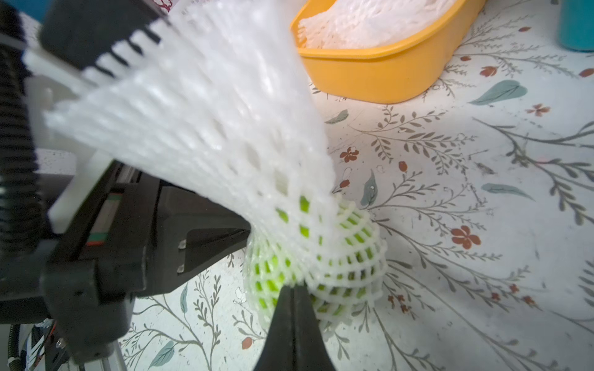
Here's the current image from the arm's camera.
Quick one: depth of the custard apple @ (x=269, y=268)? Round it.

It's about 0.10 m away.

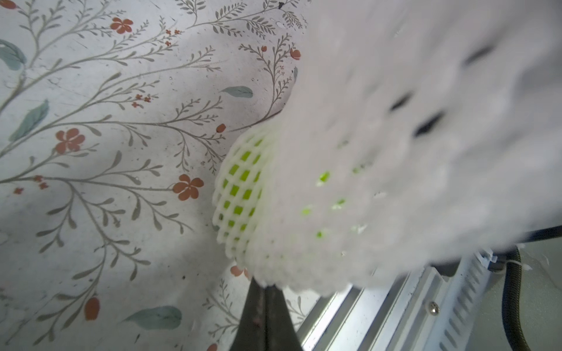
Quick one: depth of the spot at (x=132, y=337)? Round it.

It's about 0.11 m away.

